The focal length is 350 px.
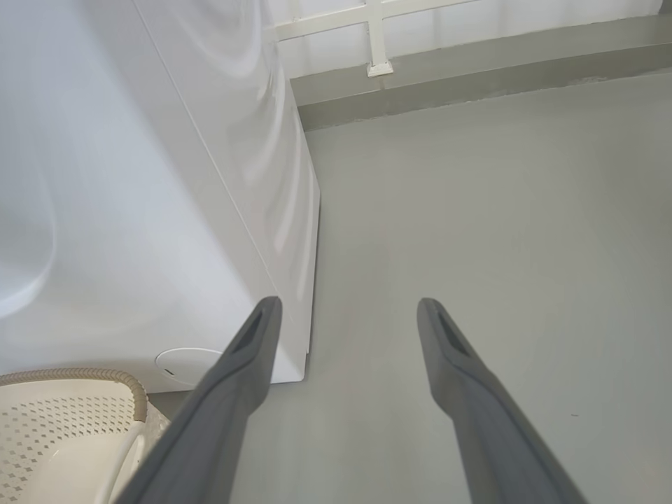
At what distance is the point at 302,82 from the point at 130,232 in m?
0.82

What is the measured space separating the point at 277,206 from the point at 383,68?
2.085 feet

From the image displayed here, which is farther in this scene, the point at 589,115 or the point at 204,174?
the point at 589,115

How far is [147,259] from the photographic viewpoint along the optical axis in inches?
10.16

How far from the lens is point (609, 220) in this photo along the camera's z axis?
19.79 inches

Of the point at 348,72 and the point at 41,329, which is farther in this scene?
the point at 348,72

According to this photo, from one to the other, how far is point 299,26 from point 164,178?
2.510 feet

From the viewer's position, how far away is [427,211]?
604mm

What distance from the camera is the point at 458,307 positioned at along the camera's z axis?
1.495 ft

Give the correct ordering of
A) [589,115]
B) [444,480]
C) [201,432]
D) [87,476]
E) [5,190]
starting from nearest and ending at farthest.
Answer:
[201,432], [5,190], [444,480], [87,476], [589,115]

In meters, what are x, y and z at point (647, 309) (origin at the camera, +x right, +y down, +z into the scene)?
(0.372, 0.068, 0.397)

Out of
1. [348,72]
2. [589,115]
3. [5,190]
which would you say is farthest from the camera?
[348,72]

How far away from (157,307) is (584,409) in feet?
1.41

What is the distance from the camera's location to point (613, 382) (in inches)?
13.86

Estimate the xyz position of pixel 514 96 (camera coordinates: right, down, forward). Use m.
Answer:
(0.432, -0.376, 0.819)

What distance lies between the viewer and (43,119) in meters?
0.18

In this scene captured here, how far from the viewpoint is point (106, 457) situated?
0.42 meters

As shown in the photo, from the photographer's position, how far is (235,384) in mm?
71

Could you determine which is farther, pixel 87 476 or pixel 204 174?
pixel 87 476

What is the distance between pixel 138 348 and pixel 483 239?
484 millimetres

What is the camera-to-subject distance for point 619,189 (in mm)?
541

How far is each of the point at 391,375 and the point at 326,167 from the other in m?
0.50

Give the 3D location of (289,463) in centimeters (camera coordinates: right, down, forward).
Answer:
(-5.1, 22.8, 36.5)
